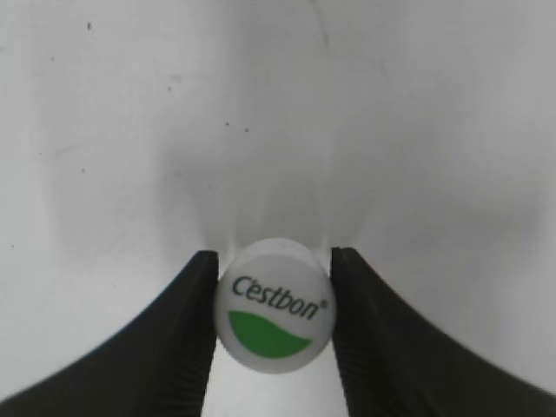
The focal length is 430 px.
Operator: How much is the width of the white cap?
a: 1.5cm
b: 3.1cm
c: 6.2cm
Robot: b: 3.1cm
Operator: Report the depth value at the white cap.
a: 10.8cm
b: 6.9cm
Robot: a: 10.8cm
